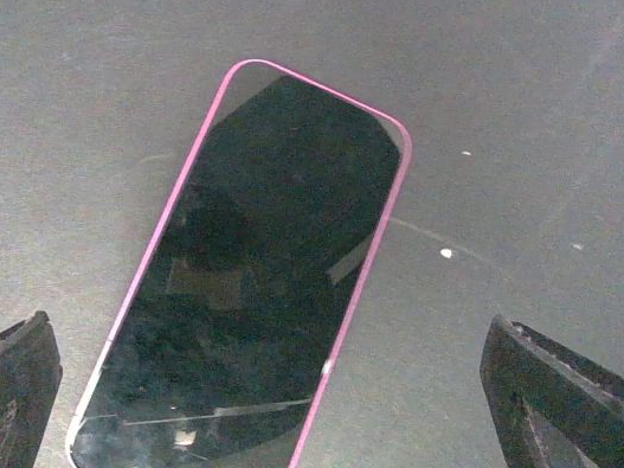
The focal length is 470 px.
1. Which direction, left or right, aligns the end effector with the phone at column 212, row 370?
left
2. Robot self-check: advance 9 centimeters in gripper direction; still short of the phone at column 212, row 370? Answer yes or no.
no
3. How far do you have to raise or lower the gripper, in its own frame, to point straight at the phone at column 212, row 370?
down 5.2 centimeters
